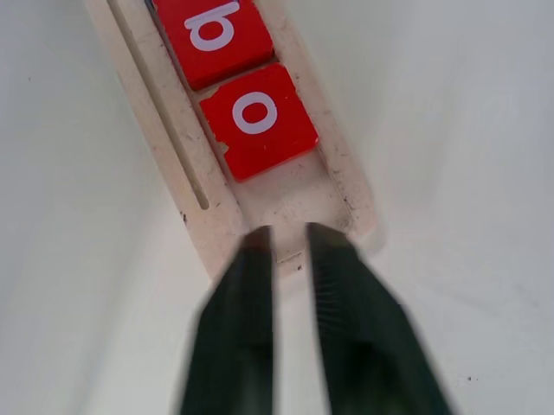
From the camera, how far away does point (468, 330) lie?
12.7 cm

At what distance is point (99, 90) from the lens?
0.131 meters

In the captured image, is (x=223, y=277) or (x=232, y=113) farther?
(x=232, y=113)

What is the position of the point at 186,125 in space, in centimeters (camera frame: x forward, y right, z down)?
(11.3, -2.8, -2.7)

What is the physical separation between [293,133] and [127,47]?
63 millimetres

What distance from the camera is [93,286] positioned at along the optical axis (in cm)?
12.3

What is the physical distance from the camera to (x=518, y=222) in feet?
0.433

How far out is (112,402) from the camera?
120 mm

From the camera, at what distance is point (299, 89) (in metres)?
0.114

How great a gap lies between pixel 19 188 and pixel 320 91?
0.114m

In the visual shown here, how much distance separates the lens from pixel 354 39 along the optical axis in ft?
0.427

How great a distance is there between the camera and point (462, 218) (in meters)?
0.130

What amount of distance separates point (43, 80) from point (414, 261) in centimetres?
15.5

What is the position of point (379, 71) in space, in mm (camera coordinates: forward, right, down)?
(130, 41, -52)

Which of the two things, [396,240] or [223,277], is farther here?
[396,240]

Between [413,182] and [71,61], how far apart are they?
13.9 centimetres

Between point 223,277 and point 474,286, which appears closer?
point 223,277

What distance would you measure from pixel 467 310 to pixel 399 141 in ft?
0.227

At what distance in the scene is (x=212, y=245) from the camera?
11.0 centimetres

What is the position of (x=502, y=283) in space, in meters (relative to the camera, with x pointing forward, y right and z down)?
(0.130, 0.088, 0.029)

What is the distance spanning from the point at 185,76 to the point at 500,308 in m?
0.143
